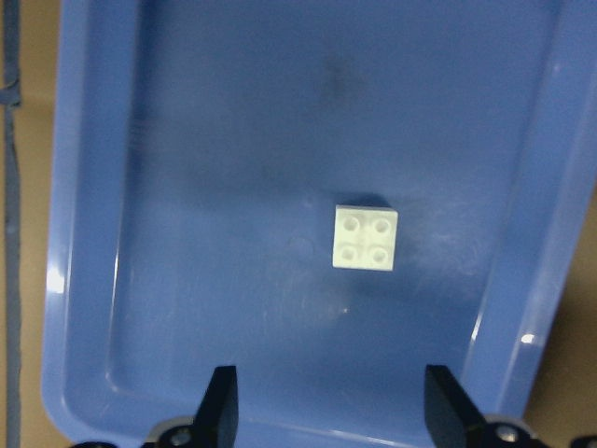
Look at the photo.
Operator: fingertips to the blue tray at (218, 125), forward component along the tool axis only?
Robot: 10.2 centimetres
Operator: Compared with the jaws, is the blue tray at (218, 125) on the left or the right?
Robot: left
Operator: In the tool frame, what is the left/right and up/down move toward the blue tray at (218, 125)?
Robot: left: 6.0 centimetres; up: 10.6 centimetres
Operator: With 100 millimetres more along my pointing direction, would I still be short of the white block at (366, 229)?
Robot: no
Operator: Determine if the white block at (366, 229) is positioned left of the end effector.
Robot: no
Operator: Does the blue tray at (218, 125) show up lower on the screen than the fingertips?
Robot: no
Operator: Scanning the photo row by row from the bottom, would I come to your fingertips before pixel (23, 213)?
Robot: yes
